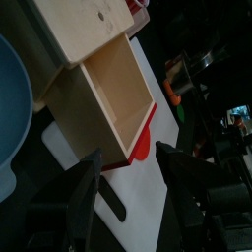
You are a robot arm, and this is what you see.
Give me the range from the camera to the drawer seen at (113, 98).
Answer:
About 11.6 inches
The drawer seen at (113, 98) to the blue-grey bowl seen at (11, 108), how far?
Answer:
About 6.5 inches
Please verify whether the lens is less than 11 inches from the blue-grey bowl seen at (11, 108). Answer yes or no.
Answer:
Yes
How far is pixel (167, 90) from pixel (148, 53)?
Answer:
About 4.2 inches
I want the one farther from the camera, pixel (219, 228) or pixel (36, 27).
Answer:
Pixel (36, 27)
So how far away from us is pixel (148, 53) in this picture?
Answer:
About 19.1 inches
